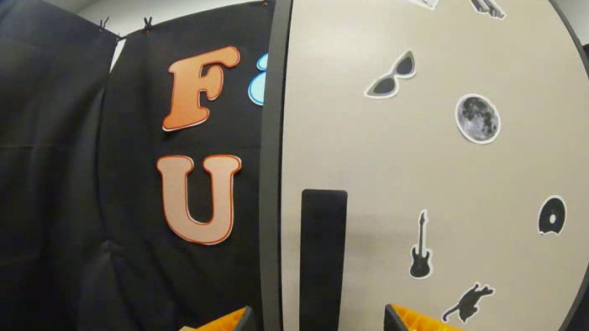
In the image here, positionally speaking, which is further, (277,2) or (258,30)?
(258,30)

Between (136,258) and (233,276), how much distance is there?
0.403m

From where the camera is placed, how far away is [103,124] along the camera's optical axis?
90.0 centimetres

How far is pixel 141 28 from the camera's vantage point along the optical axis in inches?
36.97

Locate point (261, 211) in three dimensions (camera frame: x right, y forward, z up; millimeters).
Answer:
(-31, 254, -49)

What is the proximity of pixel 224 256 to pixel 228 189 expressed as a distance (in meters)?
0.246

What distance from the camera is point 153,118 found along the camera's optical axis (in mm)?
881

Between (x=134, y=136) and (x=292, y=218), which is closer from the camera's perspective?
(x=292, y=218)

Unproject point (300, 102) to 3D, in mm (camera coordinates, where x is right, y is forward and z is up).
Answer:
(5, 253, 68)

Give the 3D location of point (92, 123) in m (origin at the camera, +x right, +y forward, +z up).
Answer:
(-0.804, 0.868, 0.217)

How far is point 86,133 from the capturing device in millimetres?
844

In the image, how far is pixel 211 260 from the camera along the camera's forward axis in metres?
0.817

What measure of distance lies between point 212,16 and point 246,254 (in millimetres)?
980

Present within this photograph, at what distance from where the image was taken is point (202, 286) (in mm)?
824

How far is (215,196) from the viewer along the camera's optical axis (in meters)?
0.817

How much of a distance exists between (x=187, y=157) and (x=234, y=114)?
0.719 feet

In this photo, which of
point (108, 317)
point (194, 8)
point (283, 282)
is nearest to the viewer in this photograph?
point (283, 282)

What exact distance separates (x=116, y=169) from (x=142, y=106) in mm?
282

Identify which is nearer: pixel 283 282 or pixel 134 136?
pixel 283 282

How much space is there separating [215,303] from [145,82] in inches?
37.67

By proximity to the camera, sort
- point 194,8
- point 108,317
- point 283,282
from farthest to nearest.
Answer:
point 194,8
point 108,317
point 283,282

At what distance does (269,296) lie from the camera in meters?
0.251

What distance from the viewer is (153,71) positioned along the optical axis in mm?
897
